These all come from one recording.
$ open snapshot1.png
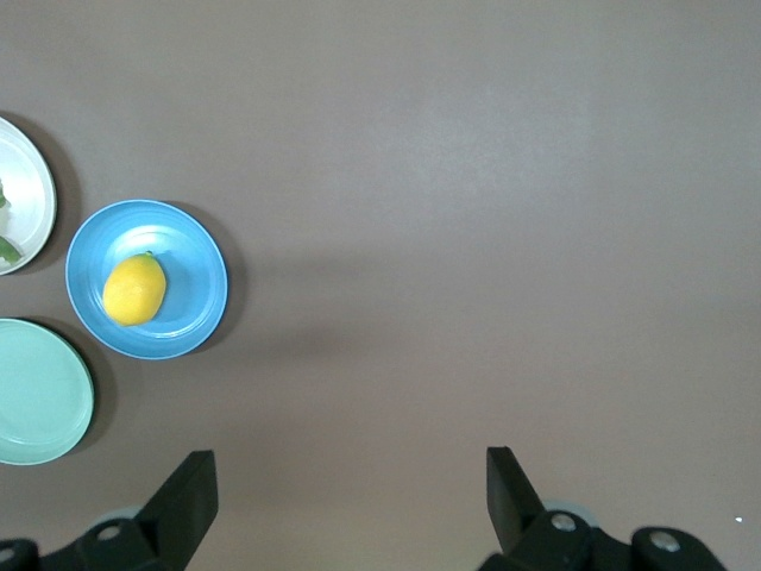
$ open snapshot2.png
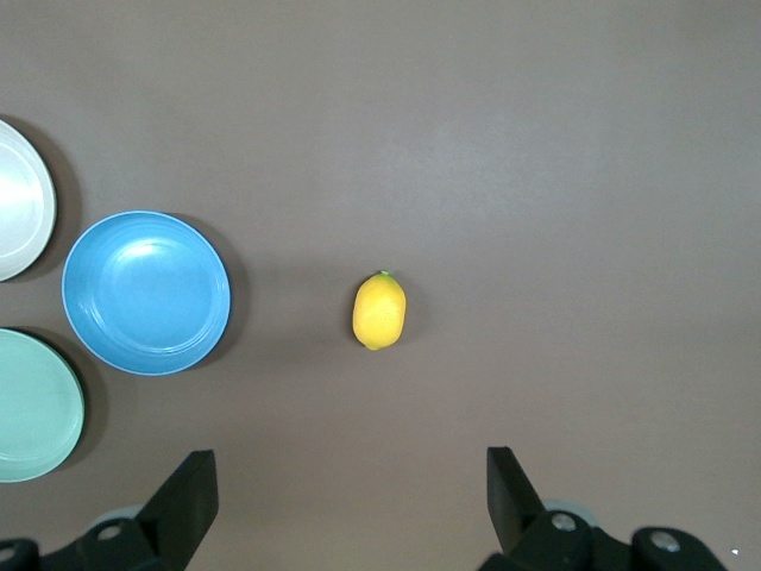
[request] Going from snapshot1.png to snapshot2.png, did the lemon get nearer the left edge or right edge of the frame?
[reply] Right edge.
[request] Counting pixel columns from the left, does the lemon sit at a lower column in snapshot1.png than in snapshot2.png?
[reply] Yes.
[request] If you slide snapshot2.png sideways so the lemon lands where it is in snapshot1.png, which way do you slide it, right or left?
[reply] Left.
